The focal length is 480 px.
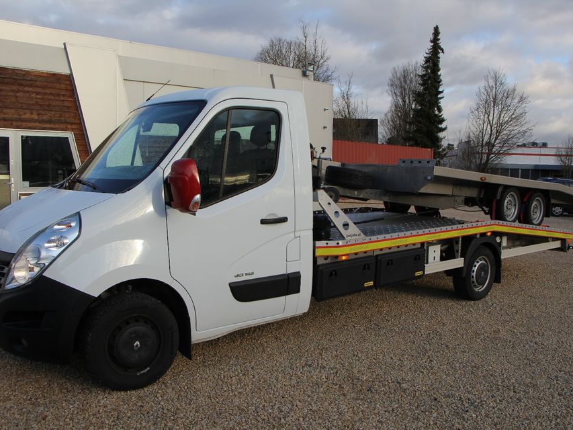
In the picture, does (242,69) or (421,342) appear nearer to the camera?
(421,342)

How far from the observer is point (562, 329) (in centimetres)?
511

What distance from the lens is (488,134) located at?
36.8 m

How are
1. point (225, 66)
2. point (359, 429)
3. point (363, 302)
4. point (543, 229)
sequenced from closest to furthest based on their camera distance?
1. point (359, 429)
2. point (363, 302)
3. point (543, 229)
4. point (225, 66)

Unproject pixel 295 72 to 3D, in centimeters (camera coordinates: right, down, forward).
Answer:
(35, -533, 1787)

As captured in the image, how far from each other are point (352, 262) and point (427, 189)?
1.67 metres

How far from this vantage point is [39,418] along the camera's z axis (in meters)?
3.17

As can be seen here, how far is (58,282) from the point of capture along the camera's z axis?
3100mm

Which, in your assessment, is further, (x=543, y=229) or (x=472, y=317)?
(x=543, y=229)

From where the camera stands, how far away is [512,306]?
591cm

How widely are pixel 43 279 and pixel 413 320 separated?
3.77m

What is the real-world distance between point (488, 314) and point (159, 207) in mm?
4095

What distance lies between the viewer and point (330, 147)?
19542 mm

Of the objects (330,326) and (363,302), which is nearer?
(330,326)

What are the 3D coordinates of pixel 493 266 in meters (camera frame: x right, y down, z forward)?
(2.78, 0.69, 6.39)

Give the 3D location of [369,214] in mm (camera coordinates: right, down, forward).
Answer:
(1256, -5, 7192)

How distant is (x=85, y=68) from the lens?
11174 mm

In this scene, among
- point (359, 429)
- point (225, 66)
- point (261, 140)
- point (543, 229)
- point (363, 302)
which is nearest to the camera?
point (359, 429)

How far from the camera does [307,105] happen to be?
16.2m

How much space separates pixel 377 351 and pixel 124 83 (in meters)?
10.3

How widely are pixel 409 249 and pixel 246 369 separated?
2.36 meters

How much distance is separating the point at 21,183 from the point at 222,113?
27.2 ft

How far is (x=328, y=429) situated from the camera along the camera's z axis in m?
3.12
